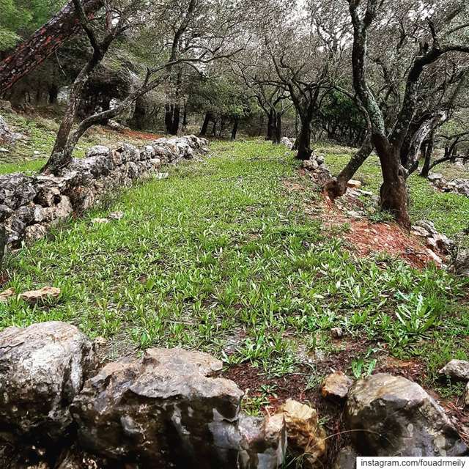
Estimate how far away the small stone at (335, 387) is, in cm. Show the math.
Edges: (321, 384), (352, 384)
Physical span ≈ 22.6 cm
Span in the image = 352 - 321 = 31 px
Focal length ≈ 350 px
Depth = focal length × physical span / span in the image = 350 × 22.6 / 31 = 255.2 cm
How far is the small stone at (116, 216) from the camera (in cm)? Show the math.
Edges: (108, 215), (123, 215)
Physical span ≈ 31.0 cm
Span in the image = 123 - 108 = 15 px
Depth = focal length × physical span / span in the image = 350 × 31.0 / 15 = 723.3 cm
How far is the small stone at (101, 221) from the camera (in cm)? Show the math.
Edges: (90, 220), (109, 221)
Physical span ≈ 34.4 cm
Span in the image = √((109 - 90)² + (221 - 220)²) = 19 px
Depth = focal length × physical span / span in the image = 350 × 34.4 / 19 = 633.7 cm
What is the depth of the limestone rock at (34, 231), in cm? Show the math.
Edges: (25, 232), (47, 232)
Physical span ≈ 35.8 cm
Span in the image = 47 - 25 = 22 px
Depth = focal length × physical span / span in the image = 350 × 35.8 / 22 = 569.5 cm
